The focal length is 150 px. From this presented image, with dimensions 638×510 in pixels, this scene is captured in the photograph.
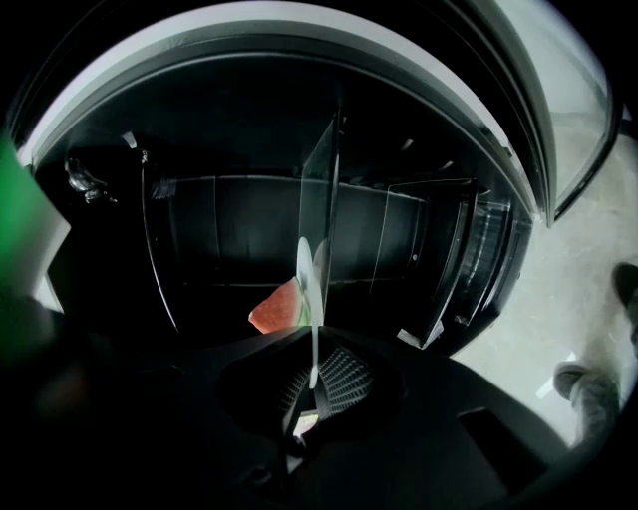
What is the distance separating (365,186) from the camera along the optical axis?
34.6cm

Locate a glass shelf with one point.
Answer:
[324, 180]

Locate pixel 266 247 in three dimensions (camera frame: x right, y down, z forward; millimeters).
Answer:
(-131, -15, 354)

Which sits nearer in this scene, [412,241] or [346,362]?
[346,362]

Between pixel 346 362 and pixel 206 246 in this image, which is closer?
pixel 346 362

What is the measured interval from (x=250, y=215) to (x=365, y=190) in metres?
0.281

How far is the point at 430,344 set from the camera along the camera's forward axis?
243 millimetres

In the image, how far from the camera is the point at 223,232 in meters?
0.319

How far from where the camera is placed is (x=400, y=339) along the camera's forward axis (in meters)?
0.252

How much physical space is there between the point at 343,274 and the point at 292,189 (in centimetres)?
25.6

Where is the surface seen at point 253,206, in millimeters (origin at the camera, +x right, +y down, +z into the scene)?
(-151, -107, 317)

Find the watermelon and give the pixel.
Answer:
(276, 310)

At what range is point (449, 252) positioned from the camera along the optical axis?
0.323m

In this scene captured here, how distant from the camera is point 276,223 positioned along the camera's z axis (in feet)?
1.121

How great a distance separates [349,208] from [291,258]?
190 millimetres

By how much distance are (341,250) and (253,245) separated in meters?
0.220

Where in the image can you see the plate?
(307,268)

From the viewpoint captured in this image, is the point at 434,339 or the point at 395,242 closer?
the point at 434,339

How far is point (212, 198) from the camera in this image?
28.7 cm

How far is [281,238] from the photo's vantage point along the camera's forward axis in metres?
0.356
